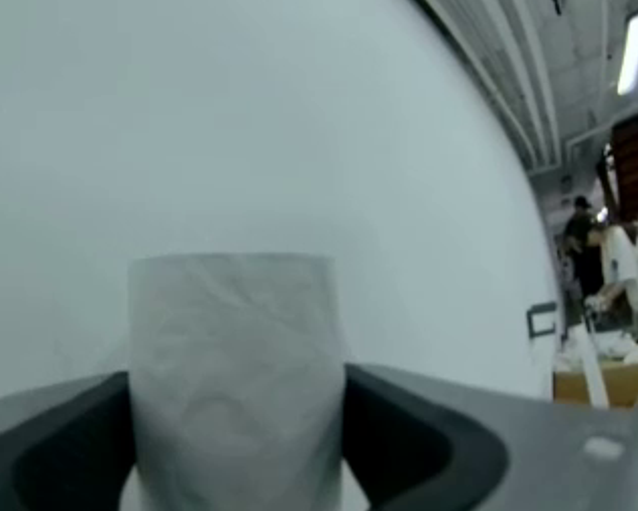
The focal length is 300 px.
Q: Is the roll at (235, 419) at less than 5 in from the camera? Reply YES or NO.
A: YES
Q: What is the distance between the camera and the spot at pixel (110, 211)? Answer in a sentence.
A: From the viewpoint of this photo, the spot at pixel (110, 211) is 5.3 in away.
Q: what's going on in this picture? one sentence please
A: a gripper with black fingers is at a pale, roll-shaped object in front of a big plain white surface, with people and clutter off to the right in an indoor space.
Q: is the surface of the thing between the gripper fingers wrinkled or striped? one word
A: wrinkled
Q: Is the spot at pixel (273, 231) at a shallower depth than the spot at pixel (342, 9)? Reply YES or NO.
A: YES
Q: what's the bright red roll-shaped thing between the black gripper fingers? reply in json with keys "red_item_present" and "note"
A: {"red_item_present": false, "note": "the roll-shaped thing between the black fingers is whitish grey, not red"}
